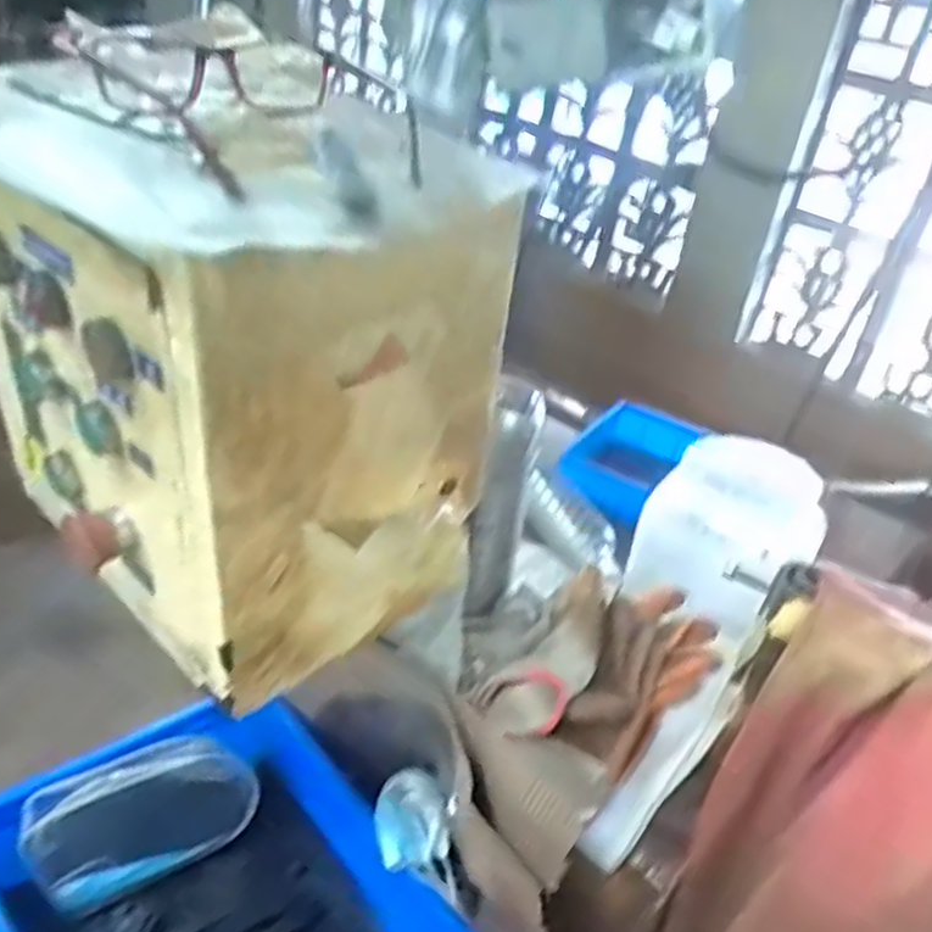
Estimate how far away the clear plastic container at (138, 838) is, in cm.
78.0
